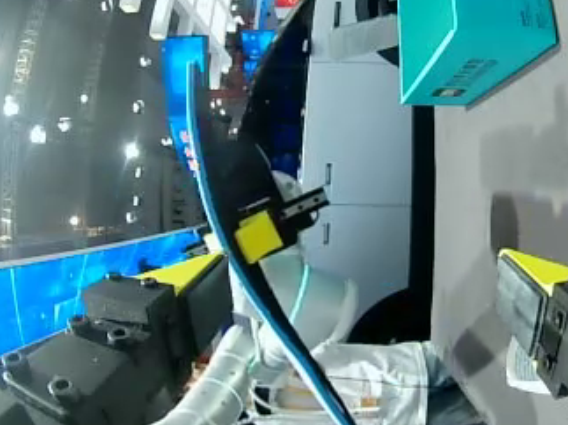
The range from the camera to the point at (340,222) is 2678 mm.
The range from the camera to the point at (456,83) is 518 mm.
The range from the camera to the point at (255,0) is 6252 mm.
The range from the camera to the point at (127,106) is 6016 mm.
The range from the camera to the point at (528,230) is 440 mm.
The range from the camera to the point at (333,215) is 2679 mm.
